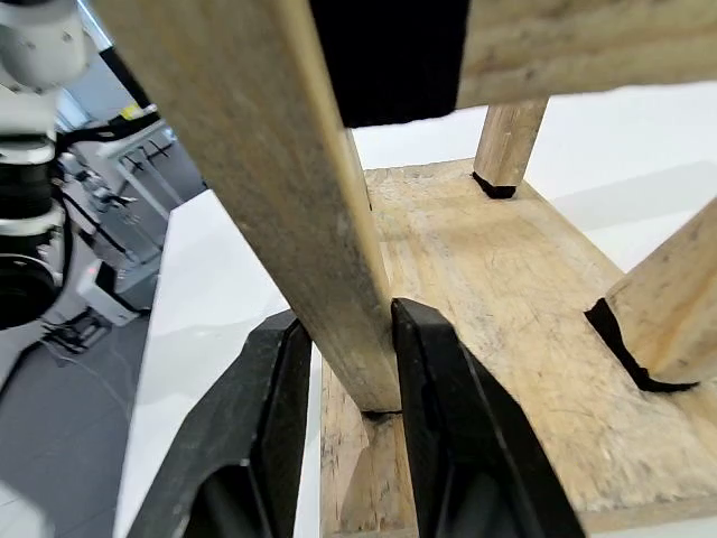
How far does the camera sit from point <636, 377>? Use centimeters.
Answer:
Looks like 10.6 centimeters.
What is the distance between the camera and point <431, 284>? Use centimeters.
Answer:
It's 16.1 centimeters away.
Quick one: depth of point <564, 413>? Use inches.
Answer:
4.1 inches from the camera.
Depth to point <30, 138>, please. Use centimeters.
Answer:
The depth is 22.4 centimeters.
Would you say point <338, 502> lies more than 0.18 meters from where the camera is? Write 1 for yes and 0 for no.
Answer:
0
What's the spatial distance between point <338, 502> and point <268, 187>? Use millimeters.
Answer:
90 millimeters or so.
